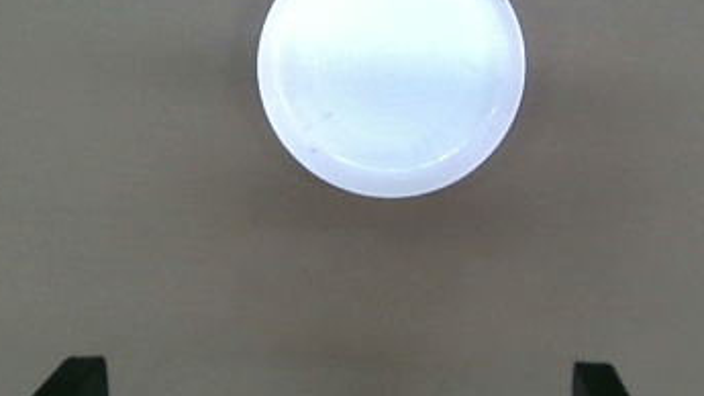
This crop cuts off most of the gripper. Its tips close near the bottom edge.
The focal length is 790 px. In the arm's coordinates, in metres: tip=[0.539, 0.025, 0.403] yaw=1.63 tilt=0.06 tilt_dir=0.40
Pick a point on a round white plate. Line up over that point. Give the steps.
Round white plate: pixel (390, 50)
Going straight down, the gripper lands at: (365, 77)
Error right in the picture ≈ 0.017 m
Error up in the picture ≈ 0.019 m
Picture right, in the arm's axes = (cos(yaw), sin(yaw)) = (cos(1.63), sin(1.63)) = (-0.059, 0.998)
Picture up, in the arm's axes = (-sin(yaw), cos(yaw)) = (-0.998, -0.059)
Move = error right × picture right + error up × picture up = 0.017 × (-0.059, 0.998) + 0.019 × (-0.998, -0.059) = (-0.020, 0.016) m
Goal = tip + move = (0.539, 0.025) + (-0.020, 0.016) = (0.519, 0.041) m
Length of the move = √((-0.020)² + 0.016²) = 0.026 m
Lined up already (within 0.02 m)? 0.026 ≥ 0.02, so no
